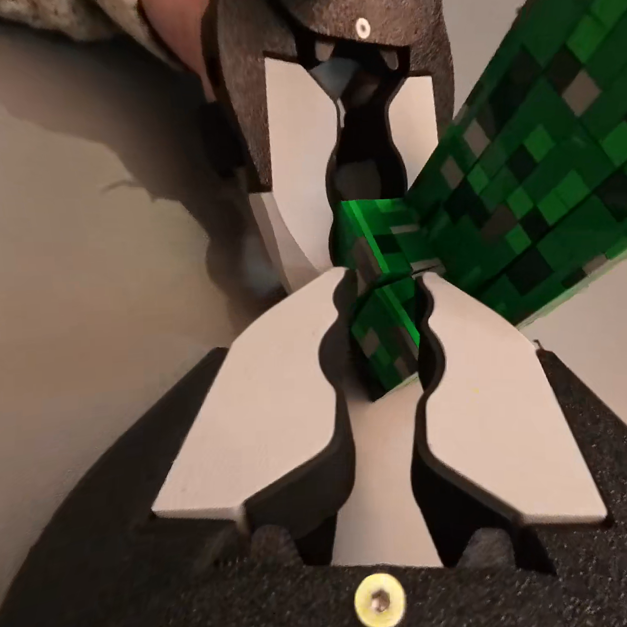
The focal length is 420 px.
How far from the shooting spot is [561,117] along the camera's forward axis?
99 mm

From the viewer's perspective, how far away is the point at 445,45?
0.542ft

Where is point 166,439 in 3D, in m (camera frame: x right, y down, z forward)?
(-0.024, 0.021, 0.079)

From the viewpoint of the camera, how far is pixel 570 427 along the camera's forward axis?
2.73 inches

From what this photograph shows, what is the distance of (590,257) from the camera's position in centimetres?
10.3

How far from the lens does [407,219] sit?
0.526ft

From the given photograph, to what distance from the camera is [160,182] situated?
20.4cm

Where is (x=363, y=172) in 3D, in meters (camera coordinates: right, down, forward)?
(0.026, -0.069, 0.204)

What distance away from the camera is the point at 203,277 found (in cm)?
19.0

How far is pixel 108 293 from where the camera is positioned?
179 millimetres

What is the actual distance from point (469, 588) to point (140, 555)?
0.043 meters

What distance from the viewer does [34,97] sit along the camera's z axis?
20.7cm

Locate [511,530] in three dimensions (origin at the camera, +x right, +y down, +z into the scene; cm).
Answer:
(2.9, 3.1, 5.8)

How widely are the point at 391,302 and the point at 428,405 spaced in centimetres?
7.2

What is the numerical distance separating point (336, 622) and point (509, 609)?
0.065 ft
